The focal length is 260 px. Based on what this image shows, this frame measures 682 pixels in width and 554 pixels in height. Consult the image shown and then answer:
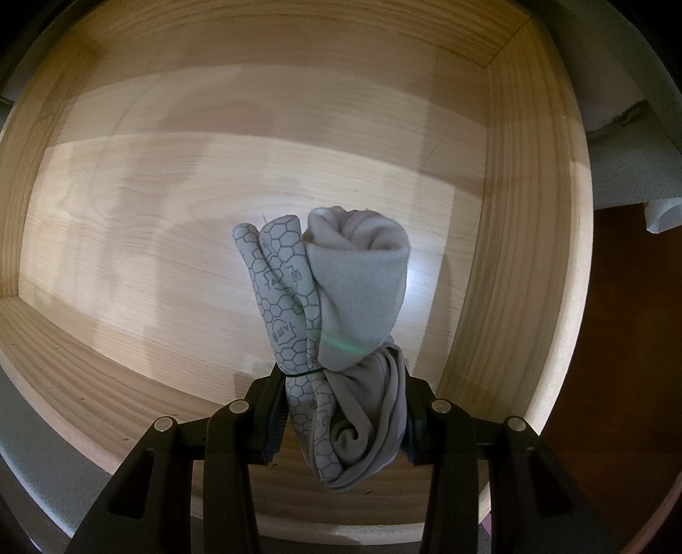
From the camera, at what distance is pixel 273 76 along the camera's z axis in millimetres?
125

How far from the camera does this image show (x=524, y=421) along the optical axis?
60 mm

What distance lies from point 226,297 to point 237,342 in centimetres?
2.7

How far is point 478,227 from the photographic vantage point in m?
0.15

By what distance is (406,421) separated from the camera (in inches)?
2.92

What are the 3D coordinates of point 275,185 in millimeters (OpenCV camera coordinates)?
(-33, -57, 137)

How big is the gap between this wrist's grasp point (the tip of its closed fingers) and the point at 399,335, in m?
0.04

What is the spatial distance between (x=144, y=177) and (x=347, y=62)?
15.4 cm

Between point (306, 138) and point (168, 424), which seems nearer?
point (168, 424)

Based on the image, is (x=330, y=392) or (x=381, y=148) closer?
(x=330, y=392)

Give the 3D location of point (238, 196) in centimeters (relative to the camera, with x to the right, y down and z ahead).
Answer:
(-5.5, -5.2, 13.6)

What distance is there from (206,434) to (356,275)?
0.07 meters

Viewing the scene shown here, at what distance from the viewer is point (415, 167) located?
0.14 metres

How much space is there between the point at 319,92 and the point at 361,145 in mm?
46

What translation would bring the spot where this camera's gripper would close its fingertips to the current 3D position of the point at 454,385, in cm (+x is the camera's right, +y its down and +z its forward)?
(7.1, 2.2, 0.8)

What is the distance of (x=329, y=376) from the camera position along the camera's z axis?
0.08 meters

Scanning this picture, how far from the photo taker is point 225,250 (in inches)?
5.49

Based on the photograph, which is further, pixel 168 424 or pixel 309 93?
pixel 309 93

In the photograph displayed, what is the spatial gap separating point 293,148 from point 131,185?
0.12 meters

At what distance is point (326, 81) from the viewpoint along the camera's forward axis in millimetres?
128

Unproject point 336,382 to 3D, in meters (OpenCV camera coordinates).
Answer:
(0.001, 0.031, 0.082)

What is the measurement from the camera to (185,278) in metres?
0.14

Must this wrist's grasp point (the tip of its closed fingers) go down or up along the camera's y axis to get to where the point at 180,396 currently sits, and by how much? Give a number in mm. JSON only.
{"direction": "down", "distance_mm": 39}

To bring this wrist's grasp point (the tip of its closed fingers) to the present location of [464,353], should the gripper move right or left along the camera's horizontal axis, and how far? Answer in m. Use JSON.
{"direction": "right", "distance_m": 0.075}

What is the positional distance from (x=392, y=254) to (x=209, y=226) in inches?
4.39
